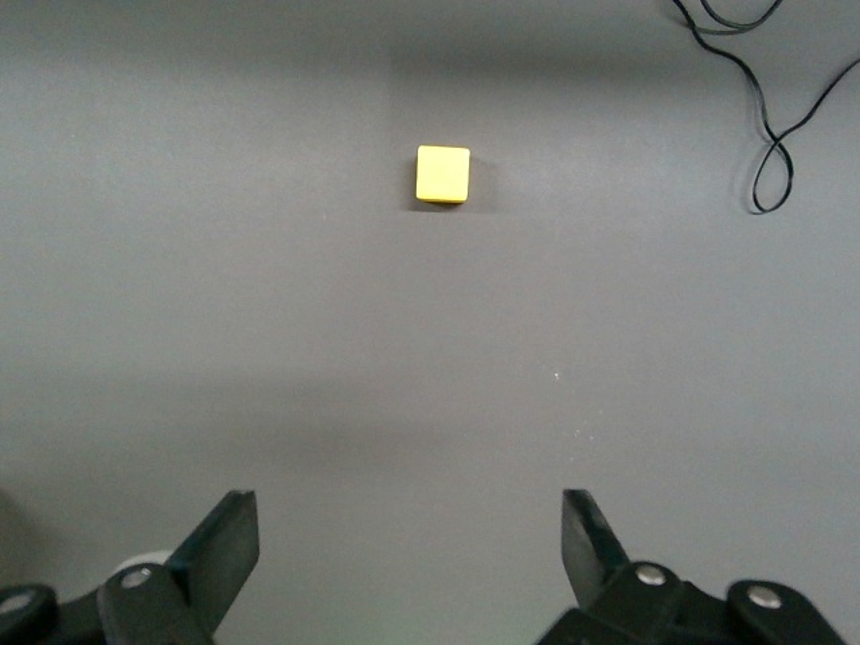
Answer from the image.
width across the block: 0.054 m
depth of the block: 0.508 m
